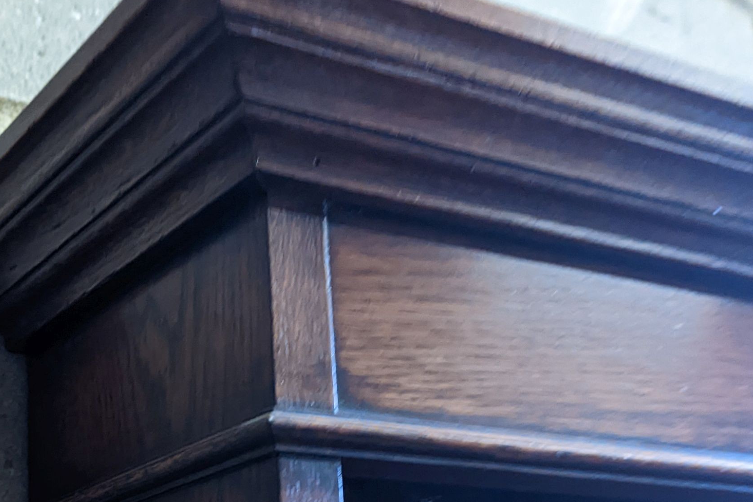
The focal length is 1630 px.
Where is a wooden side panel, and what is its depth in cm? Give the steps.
Location: (158, 365)
Edges: (29, 480), (265, 265)
Size in the image = √((265 − 29)² + (480 − 265)²) = 319 px
Physical size ≈ 12.2 cm
Distance = focal length × physical size ÷ size in the image = 1630 × 12.2 ÷ 319 = 62.3 cm
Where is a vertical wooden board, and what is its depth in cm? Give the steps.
Location: (301, 310)
Edges: (293, 212), (308, 407)
Size in the image = √((308 − 293)² + (407 − 212)²) = 196 px
Physical size ≈ 6.8 cm
Distance = focal length × physical size ÷ size in the image = 1630 × 6.8 ÷ 196 = 56.6 cm
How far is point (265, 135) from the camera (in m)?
0.557
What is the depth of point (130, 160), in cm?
60.5
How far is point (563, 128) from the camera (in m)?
0.593
